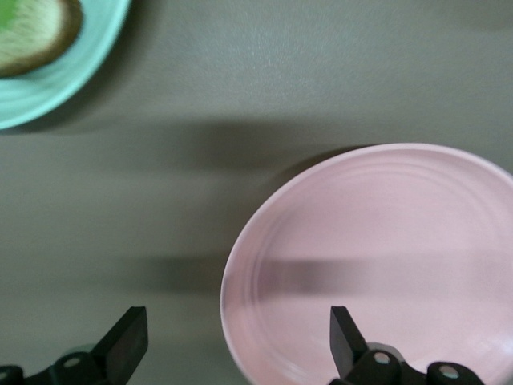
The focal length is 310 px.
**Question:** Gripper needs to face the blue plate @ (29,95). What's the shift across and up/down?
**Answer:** 11.0 cm left and 11.5 cm up should do it.

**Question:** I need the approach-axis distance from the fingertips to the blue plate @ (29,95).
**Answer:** Around 0.7 cm forward.

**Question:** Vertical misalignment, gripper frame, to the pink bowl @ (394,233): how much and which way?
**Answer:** Looks like 3.7 cm up.

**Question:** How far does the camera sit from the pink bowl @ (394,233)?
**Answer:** The depth is 19.2 cm.

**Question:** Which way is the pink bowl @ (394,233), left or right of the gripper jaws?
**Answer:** It's right for the pink bowl @ (394,233).

